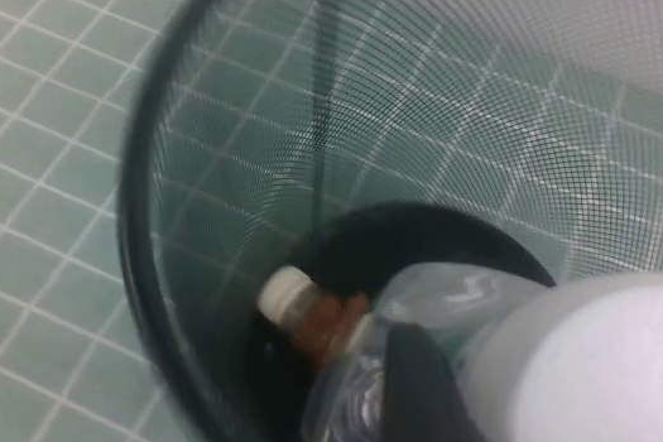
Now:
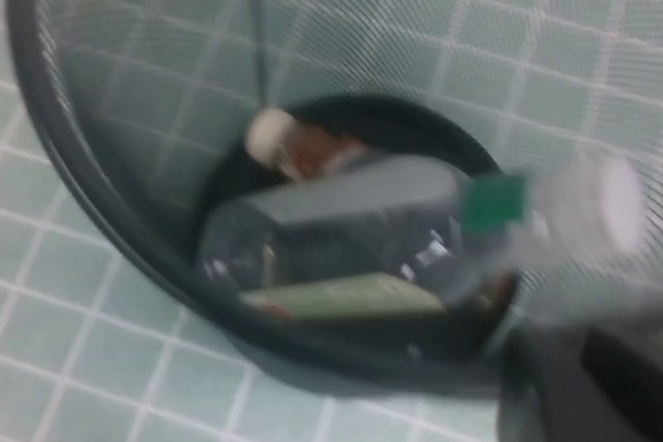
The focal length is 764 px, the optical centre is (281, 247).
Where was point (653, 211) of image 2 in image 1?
out of view
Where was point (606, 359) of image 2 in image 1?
on the gripper
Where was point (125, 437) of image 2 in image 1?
out of view
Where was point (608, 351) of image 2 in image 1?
on the gripper
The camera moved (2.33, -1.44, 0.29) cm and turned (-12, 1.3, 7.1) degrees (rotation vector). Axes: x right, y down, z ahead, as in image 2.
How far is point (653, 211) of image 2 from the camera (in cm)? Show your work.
Match in image 1: out of view, so can't triangulate
Estimated depth ~ 45.6 cm
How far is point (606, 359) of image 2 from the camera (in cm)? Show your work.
Match in image 1: it moves with the camera, so can't triangulate
Estimated depth ~ 10.5 cm
